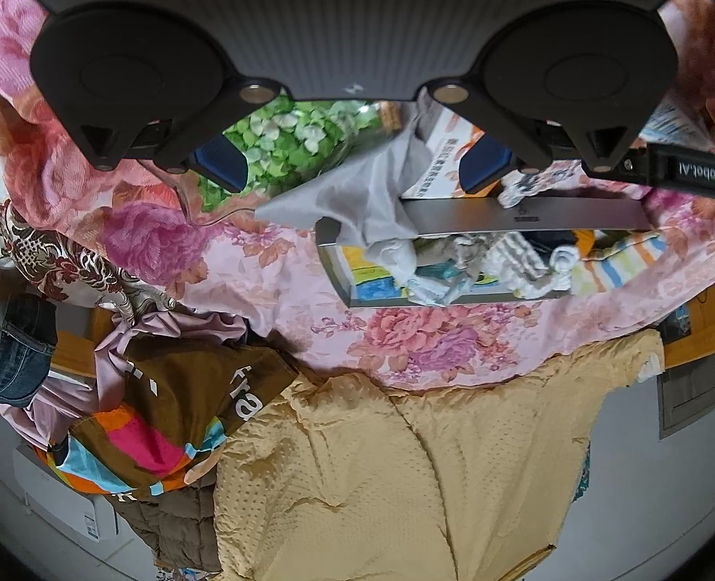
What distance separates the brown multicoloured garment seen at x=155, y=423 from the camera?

approx. 16.1 in

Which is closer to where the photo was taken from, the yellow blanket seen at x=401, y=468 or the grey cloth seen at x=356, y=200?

the grey cloth

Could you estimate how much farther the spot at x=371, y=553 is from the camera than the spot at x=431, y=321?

approx. 8.2 in

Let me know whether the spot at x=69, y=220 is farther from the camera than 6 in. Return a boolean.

true

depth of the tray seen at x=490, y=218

approx. 10.3 in

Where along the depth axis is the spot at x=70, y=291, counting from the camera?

approx. 10.6 in

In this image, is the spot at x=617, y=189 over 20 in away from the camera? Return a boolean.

false

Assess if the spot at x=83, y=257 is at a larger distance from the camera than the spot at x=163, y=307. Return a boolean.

false

